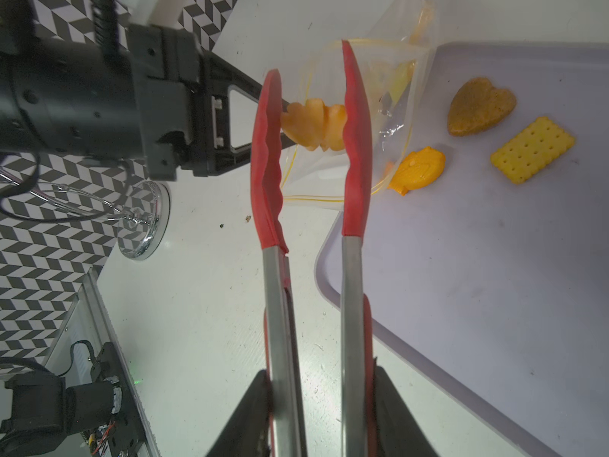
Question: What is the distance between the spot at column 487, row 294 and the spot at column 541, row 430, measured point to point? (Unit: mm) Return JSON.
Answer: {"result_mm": 87}

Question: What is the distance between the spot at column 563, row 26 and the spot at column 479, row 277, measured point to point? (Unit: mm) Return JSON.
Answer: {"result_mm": 215}

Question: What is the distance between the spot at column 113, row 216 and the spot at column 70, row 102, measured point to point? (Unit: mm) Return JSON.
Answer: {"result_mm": 363}

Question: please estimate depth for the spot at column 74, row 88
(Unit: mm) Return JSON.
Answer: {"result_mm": 132}

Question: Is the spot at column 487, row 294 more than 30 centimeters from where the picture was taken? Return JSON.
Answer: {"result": false}

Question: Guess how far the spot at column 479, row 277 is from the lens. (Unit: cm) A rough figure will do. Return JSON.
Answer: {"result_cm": 21}

